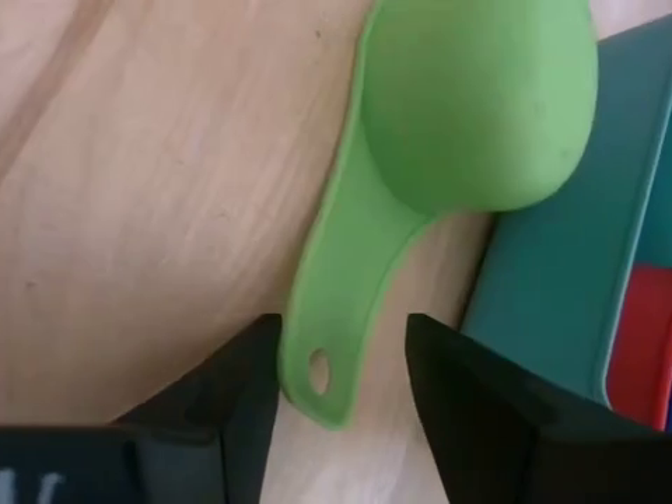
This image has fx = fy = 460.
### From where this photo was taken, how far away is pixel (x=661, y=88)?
~137 mm

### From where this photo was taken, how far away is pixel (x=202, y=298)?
~81 mm

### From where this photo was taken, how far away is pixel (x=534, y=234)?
~145 mm

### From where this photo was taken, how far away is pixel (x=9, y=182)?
~60 mm

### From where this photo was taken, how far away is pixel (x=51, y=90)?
~63 mm

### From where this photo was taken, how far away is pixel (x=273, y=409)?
~93 mm

